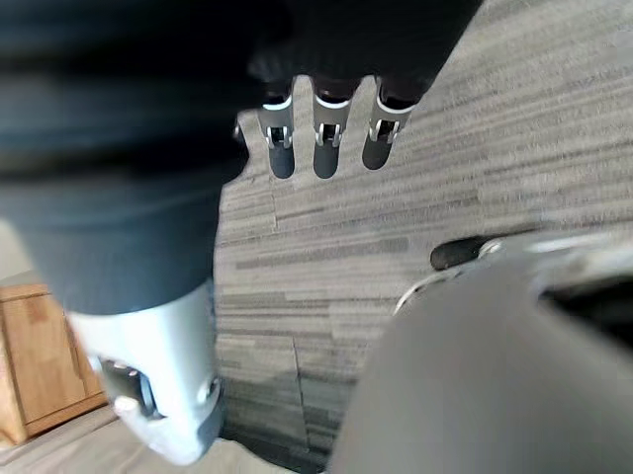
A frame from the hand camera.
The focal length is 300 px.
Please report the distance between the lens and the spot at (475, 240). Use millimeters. 541 millimeters.
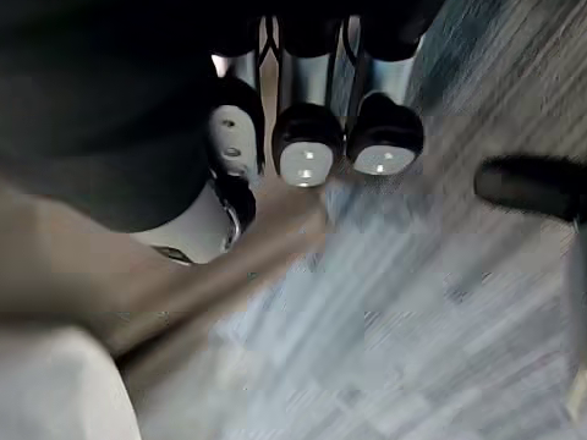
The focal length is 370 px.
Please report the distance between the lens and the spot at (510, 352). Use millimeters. 661 millimeters.
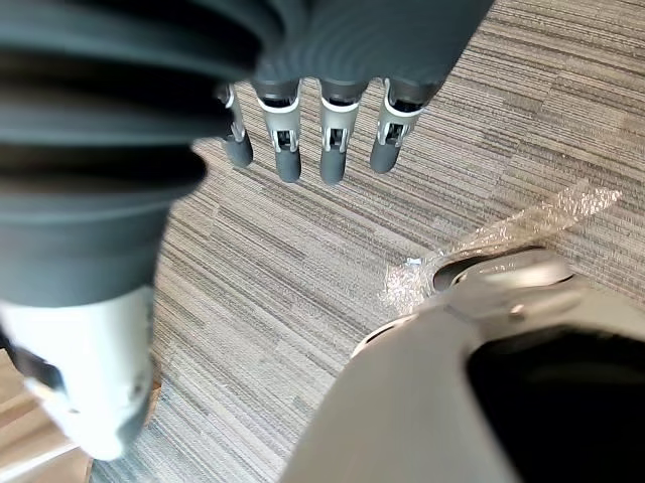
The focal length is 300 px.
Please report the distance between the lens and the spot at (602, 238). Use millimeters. 496 millimeters.
